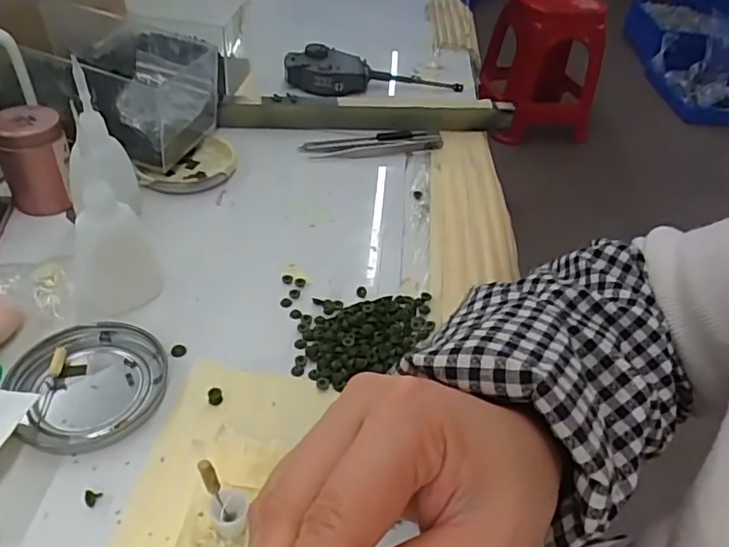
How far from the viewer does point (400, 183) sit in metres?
0.485

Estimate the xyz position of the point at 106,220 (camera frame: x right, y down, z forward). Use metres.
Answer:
(-0.141, -0.029, 0.316)

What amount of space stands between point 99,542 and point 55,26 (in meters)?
0.463

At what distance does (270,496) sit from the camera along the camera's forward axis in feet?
0.542

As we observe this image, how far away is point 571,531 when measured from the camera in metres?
0.203

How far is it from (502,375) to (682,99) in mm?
2621

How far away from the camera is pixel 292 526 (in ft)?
0.512

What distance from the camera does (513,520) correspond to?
0.169 metres

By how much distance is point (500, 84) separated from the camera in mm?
2381

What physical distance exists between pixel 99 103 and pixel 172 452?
278 mm

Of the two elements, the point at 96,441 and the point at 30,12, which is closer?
the point at 96,441

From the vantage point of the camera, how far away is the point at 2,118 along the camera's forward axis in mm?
382

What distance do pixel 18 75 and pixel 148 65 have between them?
0.105 m

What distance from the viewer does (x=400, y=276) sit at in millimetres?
395

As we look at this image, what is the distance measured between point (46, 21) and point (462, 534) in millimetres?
559

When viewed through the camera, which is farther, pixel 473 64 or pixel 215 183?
pixel 473 64

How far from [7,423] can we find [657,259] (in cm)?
35.4

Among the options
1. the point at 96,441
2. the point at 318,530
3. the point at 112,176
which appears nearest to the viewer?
the point at 318,530

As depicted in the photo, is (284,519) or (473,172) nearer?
(284,519)

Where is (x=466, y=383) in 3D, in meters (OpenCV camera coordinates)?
(0.038, 0.041, 0.216)

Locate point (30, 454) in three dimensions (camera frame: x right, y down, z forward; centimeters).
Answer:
(-15.9, 8.6, 27.3)

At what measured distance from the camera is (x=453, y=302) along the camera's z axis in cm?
37.2

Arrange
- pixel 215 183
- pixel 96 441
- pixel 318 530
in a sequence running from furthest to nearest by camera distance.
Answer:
pixel 215 183 > pixel 96 441 > pixel 318 530
